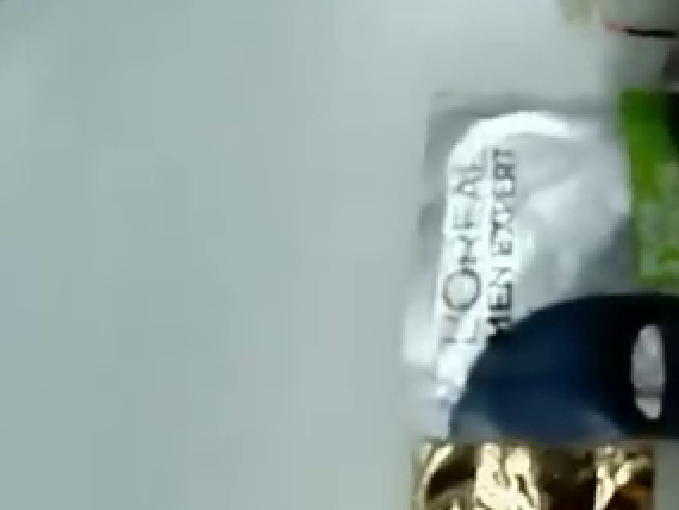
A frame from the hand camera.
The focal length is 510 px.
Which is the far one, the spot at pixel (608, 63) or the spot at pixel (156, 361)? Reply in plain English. Probably the spot at pixel (156, 361).
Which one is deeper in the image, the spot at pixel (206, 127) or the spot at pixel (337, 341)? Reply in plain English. Farther: the spot at pixel (206, 127)
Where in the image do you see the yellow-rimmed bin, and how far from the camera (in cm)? I can't spot any yellow-rimmed bin.
